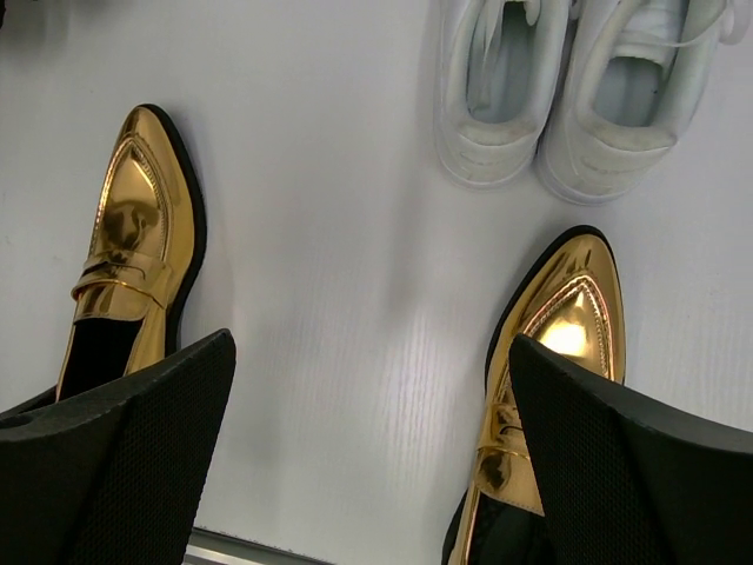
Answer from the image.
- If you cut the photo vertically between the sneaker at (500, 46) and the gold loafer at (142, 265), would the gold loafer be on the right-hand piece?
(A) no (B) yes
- A
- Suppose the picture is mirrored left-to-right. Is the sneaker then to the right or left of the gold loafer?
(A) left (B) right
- A
